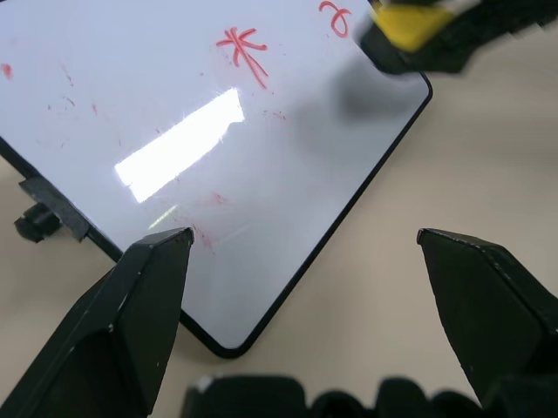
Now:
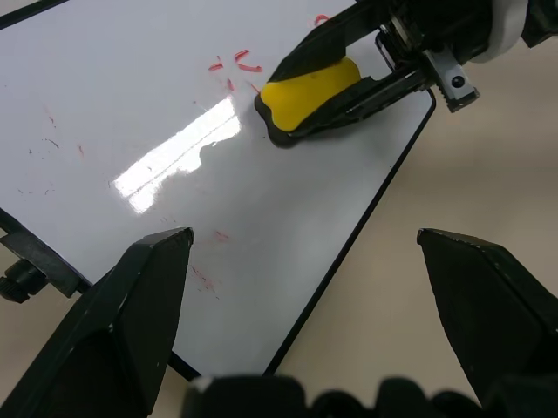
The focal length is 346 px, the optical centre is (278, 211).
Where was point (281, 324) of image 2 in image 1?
[273, 285]
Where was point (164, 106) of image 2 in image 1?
[174, 76]
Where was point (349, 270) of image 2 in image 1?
[340, 242]
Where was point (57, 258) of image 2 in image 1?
[70, 205]
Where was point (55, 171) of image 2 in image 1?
[71, 126]
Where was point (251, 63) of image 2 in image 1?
[257, 42]
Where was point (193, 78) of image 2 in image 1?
[202, 52]
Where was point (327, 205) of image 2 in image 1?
[322, 180]
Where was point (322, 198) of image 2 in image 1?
[317, 172]
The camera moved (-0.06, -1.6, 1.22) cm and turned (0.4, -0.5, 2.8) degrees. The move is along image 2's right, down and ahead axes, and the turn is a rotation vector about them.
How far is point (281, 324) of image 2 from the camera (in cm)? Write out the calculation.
Same point in image 1: (273, 285)
Lens distortion: small
With the camera's turn undone = (273, 285) rotated by (-0.4, 0.5, -2.8) degrees = (280, 288)
Shift in y = 288 - 324 = -36 px
Pixels from centre = 288 - 211 = 77 px
Depth = (focal length × move down - pixels from centre × move ahead) / shift = (346 × (-1.6) - 77 × 1.22) / (-36) = (-553.6 - 93.94) / (-36) = -647.54 / (-36) = 18.0 cm
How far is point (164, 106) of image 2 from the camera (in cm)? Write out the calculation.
Same point in image 1: (174, 76)
Lens distortion: small
With the camera's turn undone = (174, 76) rotated by (-0.4, 0.5, -2.8) degrees = (171, 84)
Shift in y = 84 - 106 = -22 px
Pixels from centre = 84 - 211 = -127 px
Depth = (focal length × move down - pixels from centre × move ahead) / shift = (346 × (-1.6) - (-127) × 1.22) / (-22) = (-553.6 - (-154.94)) / (-22) = -398.66 / (-22) = 18.1 cm
